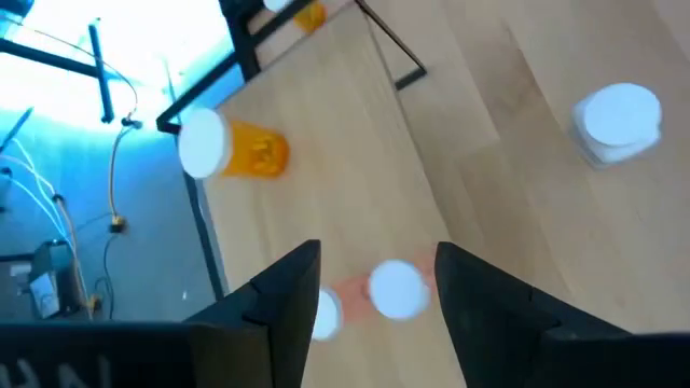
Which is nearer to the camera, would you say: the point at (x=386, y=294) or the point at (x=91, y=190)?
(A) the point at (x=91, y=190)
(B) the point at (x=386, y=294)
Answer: B
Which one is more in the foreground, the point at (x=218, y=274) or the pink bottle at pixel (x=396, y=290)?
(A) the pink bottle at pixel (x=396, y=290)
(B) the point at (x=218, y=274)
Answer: A
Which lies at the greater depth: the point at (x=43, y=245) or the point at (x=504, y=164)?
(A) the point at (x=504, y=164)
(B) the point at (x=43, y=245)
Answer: B
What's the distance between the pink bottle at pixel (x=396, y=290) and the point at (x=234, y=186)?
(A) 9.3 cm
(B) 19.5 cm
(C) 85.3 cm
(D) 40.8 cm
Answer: B
